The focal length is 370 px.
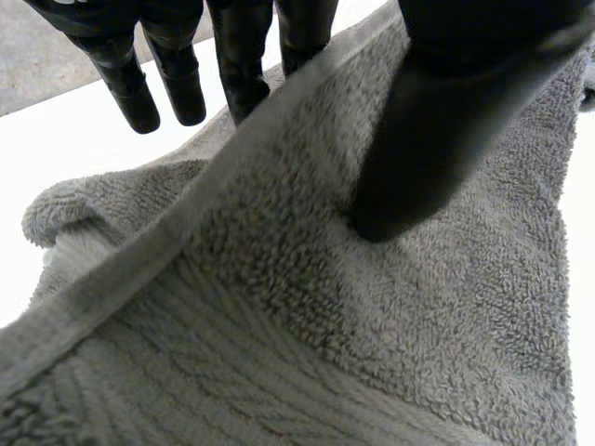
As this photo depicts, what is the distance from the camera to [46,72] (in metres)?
0.57

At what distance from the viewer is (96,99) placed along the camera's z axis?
0.52m

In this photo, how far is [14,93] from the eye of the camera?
0.56 metres

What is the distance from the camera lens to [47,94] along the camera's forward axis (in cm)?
58.3

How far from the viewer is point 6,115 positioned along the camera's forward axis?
0.54 m

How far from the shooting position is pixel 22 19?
530mm

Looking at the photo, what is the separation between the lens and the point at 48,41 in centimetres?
55.7
